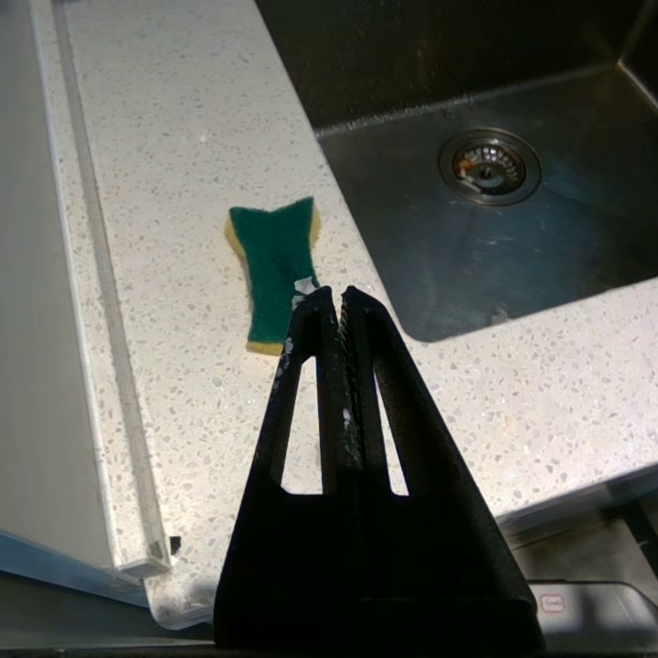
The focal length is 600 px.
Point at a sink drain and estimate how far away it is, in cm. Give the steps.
Location: (491, 170)
Edge pixels: (440, 167), (539, 167)
Apparent span = 539 - 440 = 99 px
Real span ≈ 11.5 cm
Distance from the camera = focal length · real span / apparent span = 600 · 11.5 / 99 = 69.7 cm
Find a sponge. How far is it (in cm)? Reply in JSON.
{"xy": [271, 236], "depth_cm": 36.0}
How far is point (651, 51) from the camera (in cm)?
71.2
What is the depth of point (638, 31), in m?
0.71
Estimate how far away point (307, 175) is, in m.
0.40
